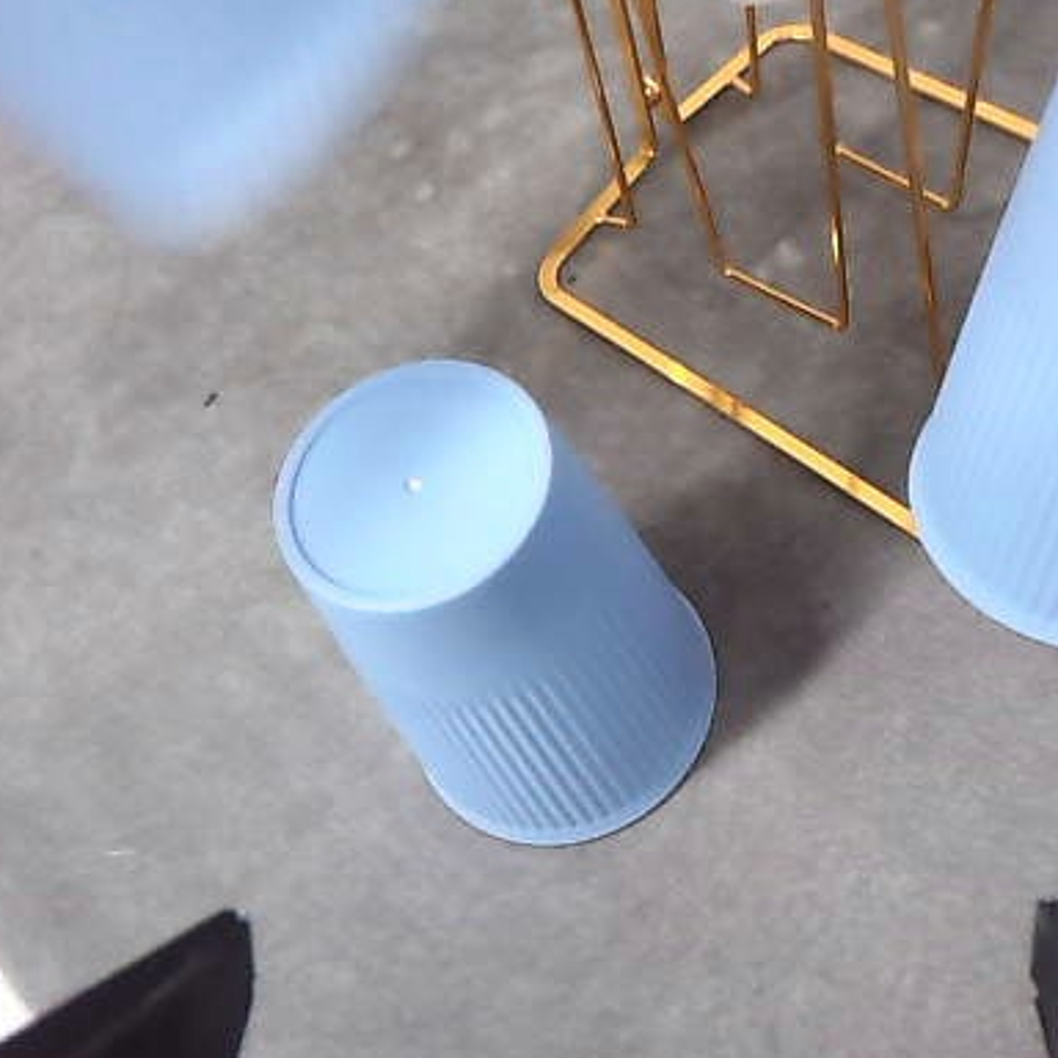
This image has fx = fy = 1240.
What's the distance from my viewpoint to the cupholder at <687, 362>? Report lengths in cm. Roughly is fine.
Approximately 36 cm.
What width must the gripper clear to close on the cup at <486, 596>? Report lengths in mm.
Approximately 65 mm.
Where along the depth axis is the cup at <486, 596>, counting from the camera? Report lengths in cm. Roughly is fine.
Approximately 23 cm.
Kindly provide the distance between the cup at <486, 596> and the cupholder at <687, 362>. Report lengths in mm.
Approximately 161 mm.
